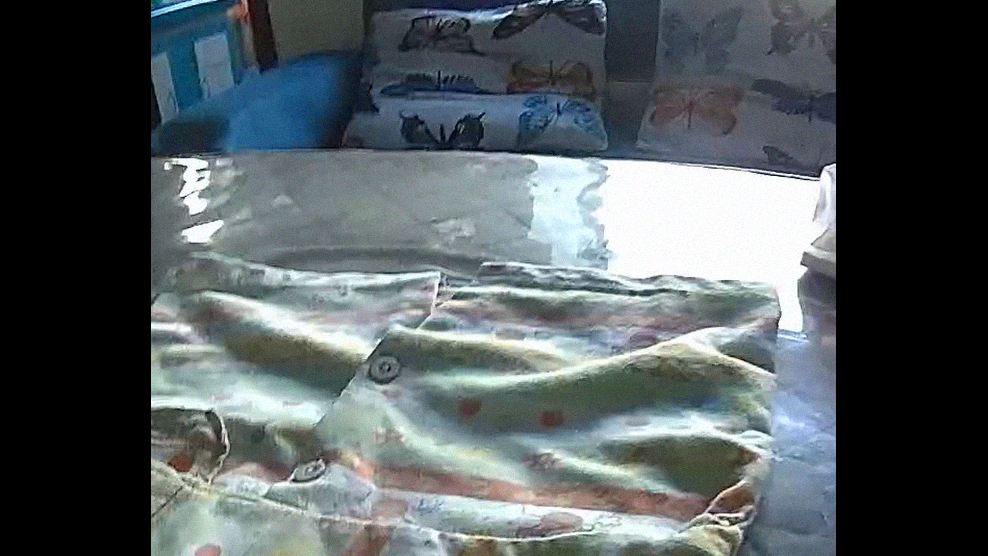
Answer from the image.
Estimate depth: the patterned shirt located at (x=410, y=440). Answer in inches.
It's about 11.9 inches away.
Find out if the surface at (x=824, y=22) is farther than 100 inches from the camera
No
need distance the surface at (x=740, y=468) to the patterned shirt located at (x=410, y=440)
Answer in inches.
Best guess: 5.1 inches.
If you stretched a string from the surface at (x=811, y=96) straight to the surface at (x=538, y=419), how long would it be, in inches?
About 63.1 inches, straight-line.
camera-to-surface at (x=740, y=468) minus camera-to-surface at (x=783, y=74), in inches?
Around -55.9 inches, I think.
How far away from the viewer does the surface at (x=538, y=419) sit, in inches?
Around 12.1 inches.
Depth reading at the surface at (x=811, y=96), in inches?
The camera is 65.2 inches from the surface at (x=811, y=96).
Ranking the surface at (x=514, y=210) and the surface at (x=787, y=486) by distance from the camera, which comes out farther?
The surface at (x=514, y=210) is more distant.
